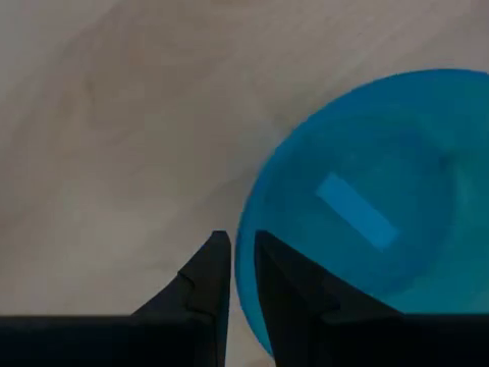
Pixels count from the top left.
How far is the fingertip position from the blue bowl at (393,194), in inches? Tell me briefly.
It measures 3.3 inches.
